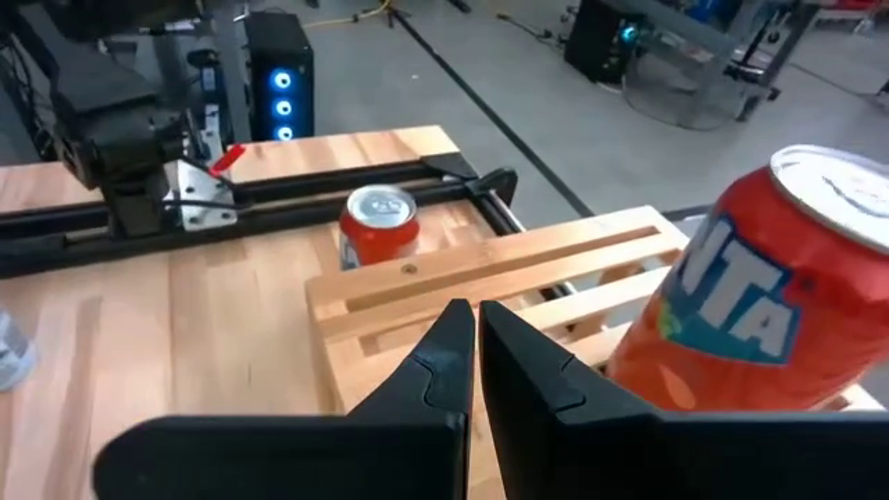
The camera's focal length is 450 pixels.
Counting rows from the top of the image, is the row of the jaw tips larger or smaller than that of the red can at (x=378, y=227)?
larger
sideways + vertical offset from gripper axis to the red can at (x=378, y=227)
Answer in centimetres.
6.0 cm left, 5.4 cm down
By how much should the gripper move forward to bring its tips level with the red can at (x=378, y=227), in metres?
0.238 m
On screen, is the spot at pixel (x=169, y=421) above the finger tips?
no
